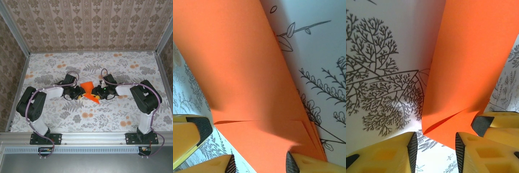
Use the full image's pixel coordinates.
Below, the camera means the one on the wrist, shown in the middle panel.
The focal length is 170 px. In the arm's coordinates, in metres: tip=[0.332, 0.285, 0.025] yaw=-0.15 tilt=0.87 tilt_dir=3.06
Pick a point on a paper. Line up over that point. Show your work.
Paper: at (237, 80)
Spot straight below the gripper: (278, 149)
Error right in the image: about -0.033 m
Error up in the image: about 0.037 m
Image right, in the arm's axes = (cos(yaw), sin(yaw)) = (cos(-0.15), sin(-0.15)) = (0.989, -0.149)
Image up, in the arm's axes = (-sin(yaw), cos(yaw)) = (0.149, 0.989)
Move = error right * image right + error up * image up = -0.033 * (0.989, -0.149) + 0.037 * (0.149, 0.989) = (-0.027, 0.042) m
Target = tip + move = (0.332, 0.285) + (-0.027, 0.042) = (0.305, 0.327) m
Length of the move = sqrt((-0.027)^2 + 0.042^2) = 0.050 m
Lined up before the move (within 0.02 m)? 0.050 >= 0.02, so no
